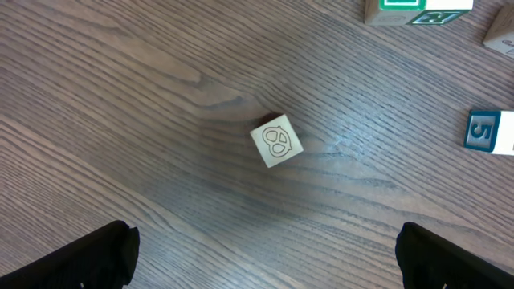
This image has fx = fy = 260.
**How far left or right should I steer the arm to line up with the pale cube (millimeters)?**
right: 15

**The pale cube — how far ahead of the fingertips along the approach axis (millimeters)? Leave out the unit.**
100

